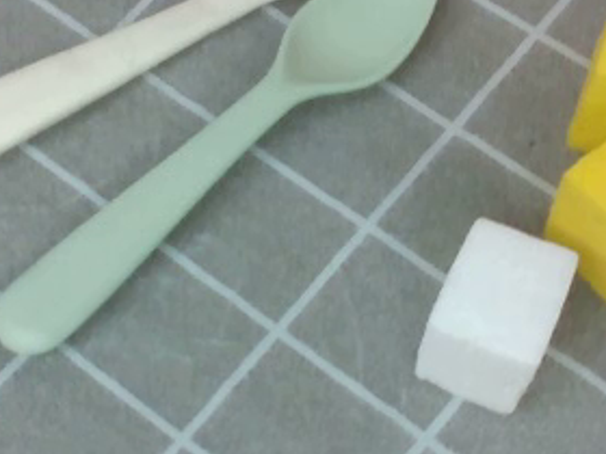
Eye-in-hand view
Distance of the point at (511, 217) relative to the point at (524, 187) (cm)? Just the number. 1.0
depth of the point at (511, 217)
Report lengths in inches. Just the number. 14.3
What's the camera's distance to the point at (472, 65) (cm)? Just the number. 38.5
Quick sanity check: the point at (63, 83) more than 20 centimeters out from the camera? yes
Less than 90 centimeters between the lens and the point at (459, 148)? yes
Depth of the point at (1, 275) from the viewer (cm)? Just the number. 35.4
